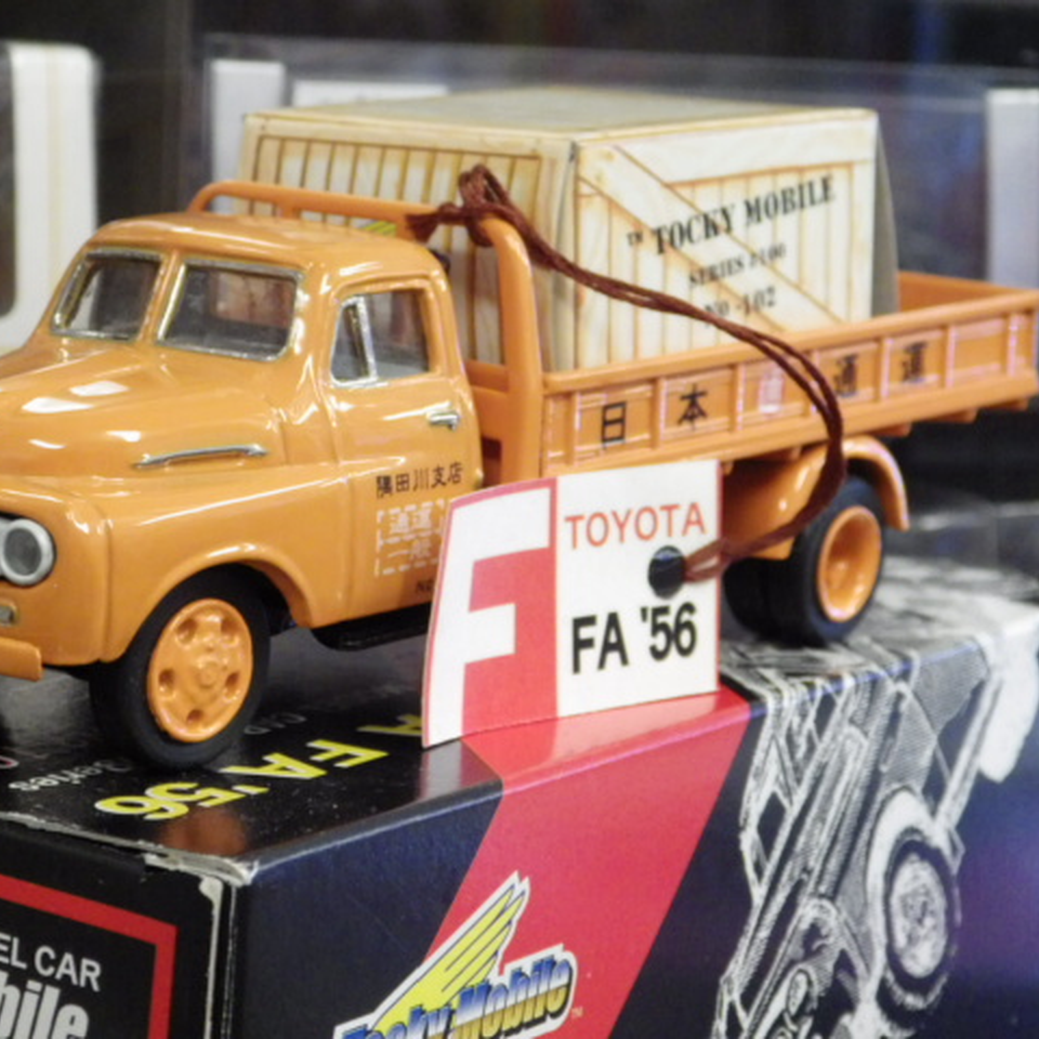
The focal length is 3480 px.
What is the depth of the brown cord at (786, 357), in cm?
38.2
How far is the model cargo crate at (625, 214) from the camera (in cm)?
40.0
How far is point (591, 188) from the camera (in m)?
0.38
